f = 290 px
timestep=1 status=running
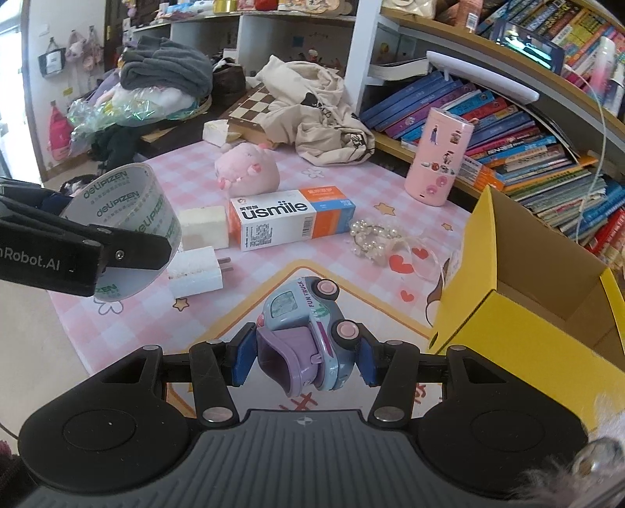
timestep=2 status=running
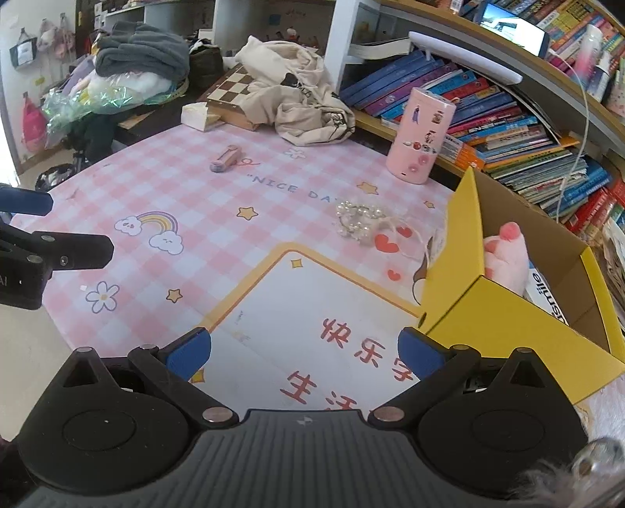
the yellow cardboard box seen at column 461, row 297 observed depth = 19.2cm
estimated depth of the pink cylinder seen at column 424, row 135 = 42.4cm
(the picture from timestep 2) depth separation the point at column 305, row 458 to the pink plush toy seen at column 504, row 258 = 17.4cm
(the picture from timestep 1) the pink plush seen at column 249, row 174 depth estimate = 31.1cm
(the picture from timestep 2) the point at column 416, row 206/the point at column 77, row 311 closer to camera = The point at column 77, row 311
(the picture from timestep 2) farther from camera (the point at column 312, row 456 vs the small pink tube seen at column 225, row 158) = The small pink tube seen at column 225, row 158
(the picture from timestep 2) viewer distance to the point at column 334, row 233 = 35.9cm
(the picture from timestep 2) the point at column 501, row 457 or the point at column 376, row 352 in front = The point at column 501, row 457
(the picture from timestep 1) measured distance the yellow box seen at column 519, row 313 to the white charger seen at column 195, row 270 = 26.6cm
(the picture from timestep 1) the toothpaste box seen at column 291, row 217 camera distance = 32.2cm
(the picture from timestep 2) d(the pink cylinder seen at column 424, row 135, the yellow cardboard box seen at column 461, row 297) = 34.1cm
